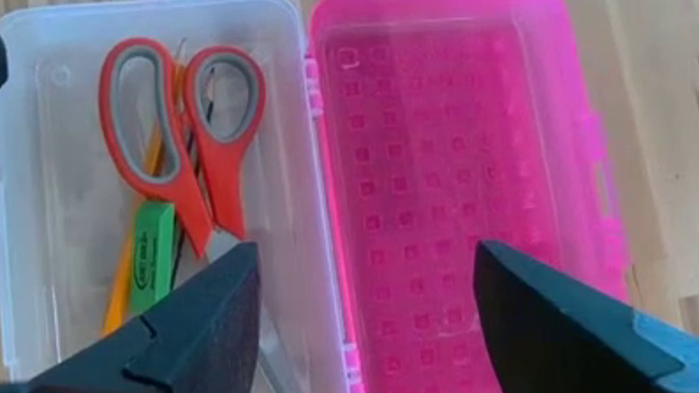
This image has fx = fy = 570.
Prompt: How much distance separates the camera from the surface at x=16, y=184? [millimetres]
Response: 234 mm

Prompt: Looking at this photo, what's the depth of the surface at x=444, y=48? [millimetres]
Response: 306 mm

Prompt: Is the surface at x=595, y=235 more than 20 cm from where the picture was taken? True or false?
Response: True

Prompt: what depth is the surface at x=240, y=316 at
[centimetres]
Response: 8.6 cm

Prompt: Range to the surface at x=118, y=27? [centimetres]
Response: 25.3 cm

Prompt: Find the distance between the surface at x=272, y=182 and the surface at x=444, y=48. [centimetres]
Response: 11.7 cm

